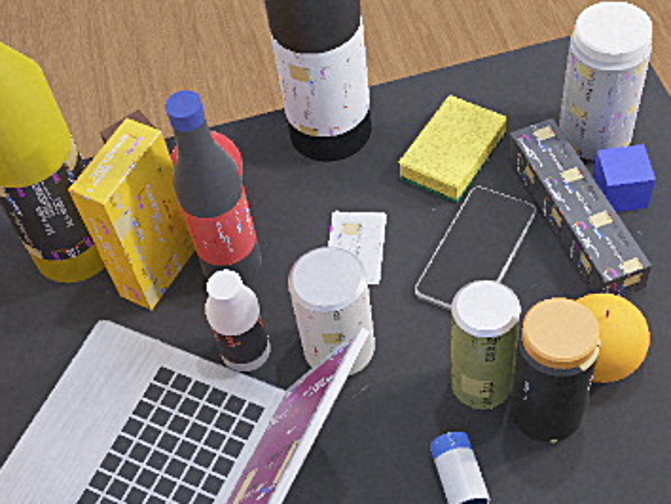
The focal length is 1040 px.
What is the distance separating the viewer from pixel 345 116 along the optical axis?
104.9 centimetres

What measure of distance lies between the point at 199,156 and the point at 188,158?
0.010 metres

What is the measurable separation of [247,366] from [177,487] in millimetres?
132

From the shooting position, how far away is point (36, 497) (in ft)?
2.931

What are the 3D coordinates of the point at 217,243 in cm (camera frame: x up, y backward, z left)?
(0.8, -95.5, 11.0)

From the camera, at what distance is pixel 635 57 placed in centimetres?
95.8

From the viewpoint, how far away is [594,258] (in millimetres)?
953

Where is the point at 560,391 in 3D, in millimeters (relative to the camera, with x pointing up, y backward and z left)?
(-108, -812, -174)

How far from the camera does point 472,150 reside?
105.2cm

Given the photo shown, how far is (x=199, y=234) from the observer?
948 mm

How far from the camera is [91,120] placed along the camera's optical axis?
8.025ft

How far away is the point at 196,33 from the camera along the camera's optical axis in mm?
2581
